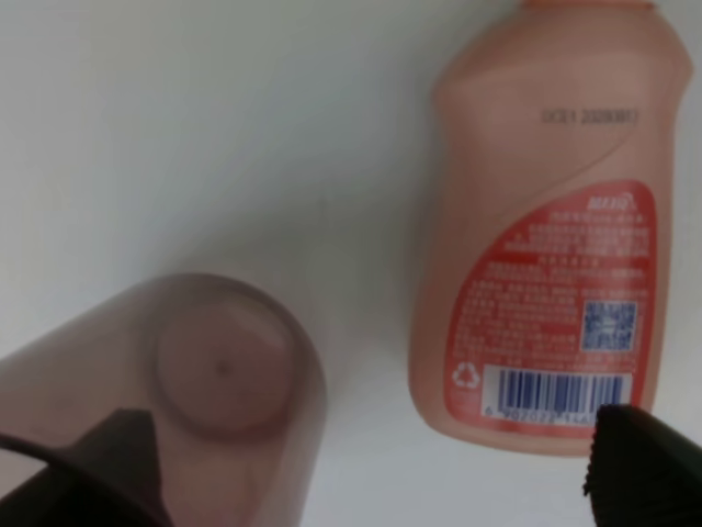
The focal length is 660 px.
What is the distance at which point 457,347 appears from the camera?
0.471 ft

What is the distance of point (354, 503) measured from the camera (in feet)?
0.61

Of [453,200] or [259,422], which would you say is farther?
[259,422]

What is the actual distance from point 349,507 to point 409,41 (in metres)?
0.12

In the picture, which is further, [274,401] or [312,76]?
[274,401]

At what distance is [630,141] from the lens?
0.13 meters

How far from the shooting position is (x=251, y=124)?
16.6 centimetres

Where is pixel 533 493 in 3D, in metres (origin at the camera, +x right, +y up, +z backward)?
(0.048, -0.060, -0.180)

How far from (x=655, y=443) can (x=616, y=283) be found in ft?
0.14

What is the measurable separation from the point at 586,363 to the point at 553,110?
0.170 feet

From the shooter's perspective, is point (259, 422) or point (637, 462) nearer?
point (637, 462)

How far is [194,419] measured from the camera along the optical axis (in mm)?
188

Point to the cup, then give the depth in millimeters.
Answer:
(207, 372), 184 millimeters

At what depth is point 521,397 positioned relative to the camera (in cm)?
14.1

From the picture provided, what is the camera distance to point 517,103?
130 millimetres

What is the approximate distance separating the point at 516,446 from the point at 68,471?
90 millimetres

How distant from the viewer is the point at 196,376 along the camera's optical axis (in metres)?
0.18

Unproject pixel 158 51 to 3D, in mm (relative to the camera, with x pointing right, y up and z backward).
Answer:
(-48, 53, -164)
